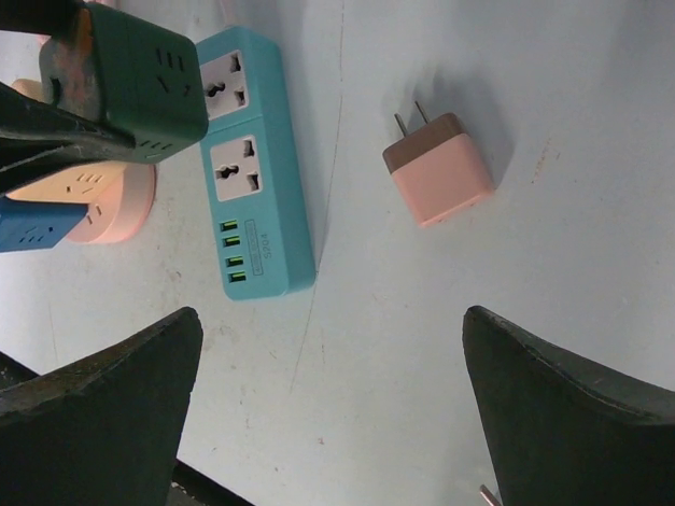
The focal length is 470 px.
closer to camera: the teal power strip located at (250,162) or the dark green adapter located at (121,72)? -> dark green adapter
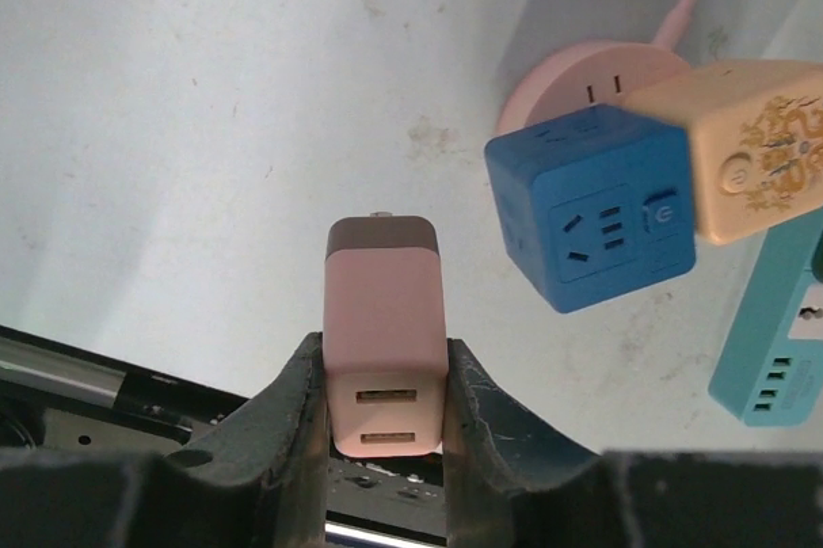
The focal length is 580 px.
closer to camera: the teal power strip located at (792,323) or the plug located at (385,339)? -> plug
